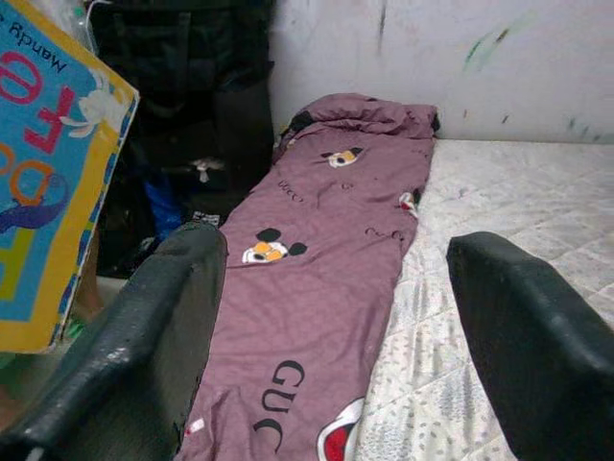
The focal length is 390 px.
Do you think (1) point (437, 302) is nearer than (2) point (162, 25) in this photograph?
Yes

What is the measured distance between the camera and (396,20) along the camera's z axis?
1225 mm

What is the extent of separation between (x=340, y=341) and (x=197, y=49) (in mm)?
833

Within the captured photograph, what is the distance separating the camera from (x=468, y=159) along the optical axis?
1170 mm

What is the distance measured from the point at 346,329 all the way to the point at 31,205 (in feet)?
1.535

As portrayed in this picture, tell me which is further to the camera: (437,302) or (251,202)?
(251,202)

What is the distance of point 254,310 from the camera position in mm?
666

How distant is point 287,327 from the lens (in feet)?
2.059

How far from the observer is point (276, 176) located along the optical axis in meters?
1.107

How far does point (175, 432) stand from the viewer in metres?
0.071

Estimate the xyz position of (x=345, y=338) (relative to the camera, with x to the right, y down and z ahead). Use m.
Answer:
(0.059, 0.171, 0.590)

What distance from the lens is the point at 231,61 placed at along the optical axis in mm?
1057

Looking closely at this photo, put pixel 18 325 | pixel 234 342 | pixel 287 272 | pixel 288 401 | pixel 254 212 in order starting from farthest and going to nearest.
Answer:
pixel 254 212 > pixel 287 272 > pixel 234 342 > pixel 288 401 > pixel 18 325

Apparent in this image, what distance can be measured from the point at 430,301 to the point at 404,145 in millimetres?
647

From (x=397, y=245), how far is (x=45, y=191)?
0.659 meters

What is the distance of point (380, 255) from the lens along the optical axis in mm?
772

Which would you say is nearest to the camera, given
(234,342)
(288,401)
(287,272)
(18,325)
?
(18,325)

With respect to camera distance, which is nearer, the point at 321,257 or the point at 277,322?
the point at 277,322

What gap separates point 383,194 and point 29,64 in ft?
2.642

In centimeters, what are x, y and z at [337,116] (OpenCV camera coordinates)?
(10.5, -37.1, 134.1)

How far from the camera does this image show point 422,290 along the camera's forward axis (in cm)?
70.6

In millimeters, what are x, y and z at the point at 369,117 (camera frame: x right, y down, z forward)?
(211, -357, 1303)

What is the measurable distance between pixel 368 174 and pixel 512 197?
360mm
